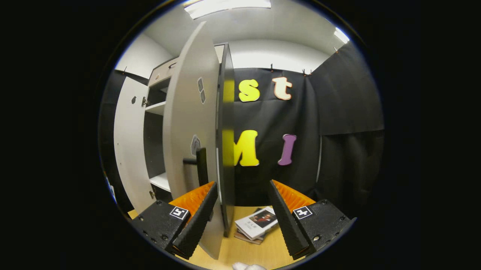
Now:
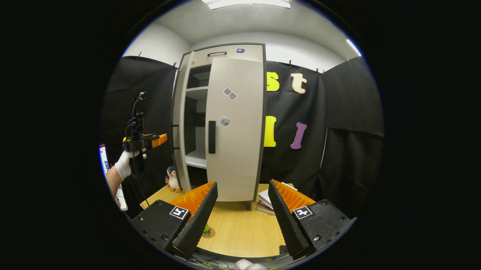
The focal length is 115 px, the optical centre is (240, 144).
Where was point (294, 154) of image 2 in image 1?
[283, 171]
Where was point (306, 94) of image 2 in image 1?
[292, 100]
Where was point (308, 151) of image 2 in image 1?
[300, 165]
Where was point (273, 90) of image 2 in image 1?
[253, 100]
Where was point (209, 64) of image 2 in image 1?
[169, 77]
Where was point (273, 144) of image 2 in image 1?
[256, 162]
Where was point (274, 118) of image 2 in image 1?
[255, 132]
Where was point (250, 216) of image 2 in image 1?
[228, 243]
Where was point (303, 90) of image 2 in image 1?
[289, 96]
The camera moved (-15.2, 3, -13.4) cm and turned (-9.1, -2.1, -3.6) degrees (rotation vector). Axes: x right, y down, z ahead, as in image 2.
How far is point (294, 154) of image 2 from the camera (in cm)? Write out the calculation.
In image 1: (283, 171)
Lens distortion: too large to triangulate
Depth ≈ 103.9 cm
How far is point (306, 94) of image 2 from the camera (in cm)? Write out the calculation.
In image 1: (292, 100)
Lens distortion: too large to triangulate
Depth ≈ 88.5 cm
